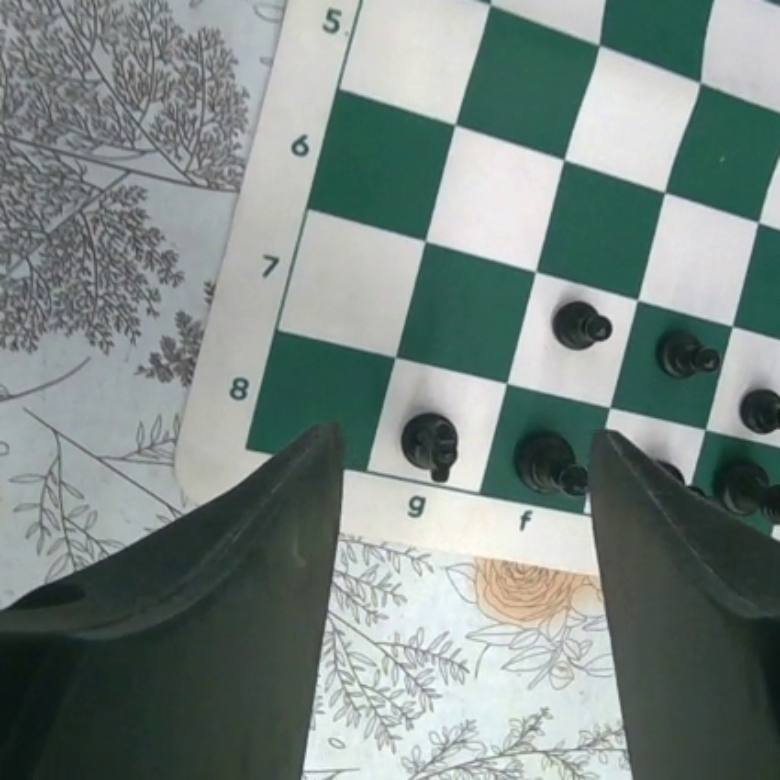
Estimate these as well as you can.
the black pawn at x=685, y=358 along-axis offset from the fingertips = 8 cm
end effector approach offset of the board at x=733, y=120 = 15 cm
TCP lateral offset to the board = 9 cm right
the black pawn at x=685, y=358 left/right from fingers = 7 cm right
